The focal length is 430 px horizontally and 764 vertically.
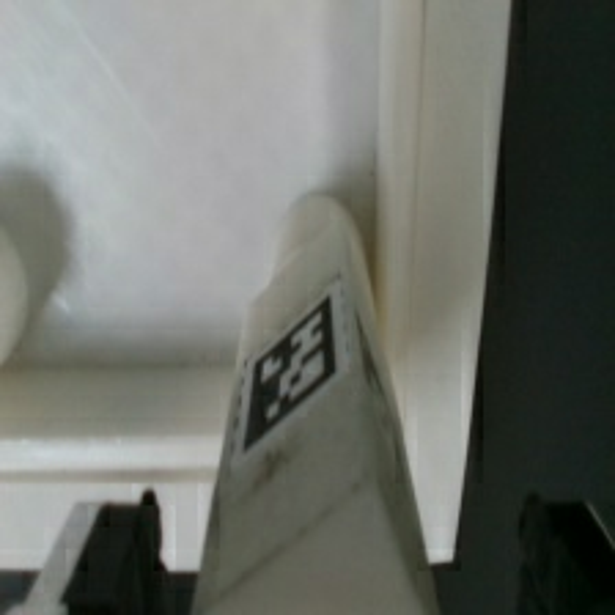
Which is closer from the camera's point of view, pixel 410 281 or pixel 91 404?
pixel 410 281

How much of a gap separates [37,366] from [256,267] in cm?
8.0

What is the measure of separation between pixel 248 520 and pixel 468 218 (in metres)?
0.077

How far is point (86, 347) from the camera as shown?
0.498ft

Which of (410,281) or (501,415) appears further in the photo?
(501,415)

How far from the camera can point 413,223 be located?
118 millimetres

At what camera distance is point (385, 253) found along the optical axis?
4.88 inches

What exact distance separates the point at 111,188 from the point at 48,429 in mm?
47

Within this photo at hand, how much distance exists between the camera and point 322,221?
129mm

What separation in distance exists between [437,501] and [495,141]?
0.214 ft

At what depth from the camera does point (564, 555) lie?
0.243 ft

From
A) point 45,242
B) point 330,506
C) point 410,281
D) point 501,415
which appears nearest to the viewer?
point 330,506

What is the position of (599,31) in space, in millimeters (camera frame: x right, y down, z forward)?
(88, -46, 132)

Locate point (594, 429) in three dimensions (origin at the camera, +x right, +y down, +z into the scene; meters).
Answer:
(0.107, 0.027, 0.166)

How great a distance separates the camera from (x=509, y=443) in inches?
6.56

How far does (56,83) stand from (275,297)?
0.080 meters

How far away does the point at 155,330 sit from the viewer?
15.1cm

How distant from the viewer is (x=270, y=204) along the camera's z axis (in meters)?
0.142

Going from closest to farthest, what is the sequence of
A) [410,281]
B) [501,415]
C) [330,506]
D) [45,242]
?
[330,506], [410,281], [45,242], [501,415]

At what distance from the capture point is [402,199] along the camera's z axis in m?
0.117

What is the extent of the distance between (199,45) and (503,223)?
0.104m

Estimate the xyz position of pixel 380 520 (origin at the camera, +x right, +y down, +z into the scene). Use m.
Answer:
(0.010, 0.017, 0.062)
